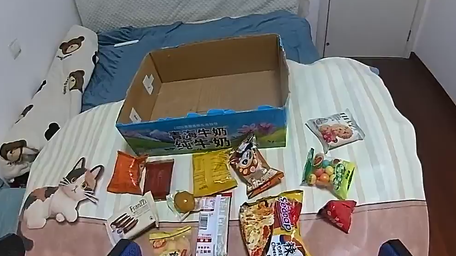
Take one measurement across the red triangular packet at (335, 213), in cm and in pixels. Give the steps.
Real size ≈ 6.2 cm
Opposite edges: (320, 209), (351, 217)
Size in the image = √((351 - 320)² + (217 - 209)²) = 32 px
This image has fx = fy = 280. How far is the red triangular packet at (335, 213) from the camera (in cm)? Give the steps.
Depth = focal length · real size / size in the image = 280 · 6.2 / 32 = 54.2 cm
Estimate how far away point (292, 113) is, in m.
0.655
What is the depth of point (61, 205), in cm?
55.2
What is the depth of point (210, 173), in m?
0.570
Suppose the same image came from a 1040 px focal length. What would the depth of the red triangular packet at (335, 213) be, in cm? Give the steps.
Depth = focal length · real size / size in the image = 1040 · 6.2 / 32 = 201.5 cm
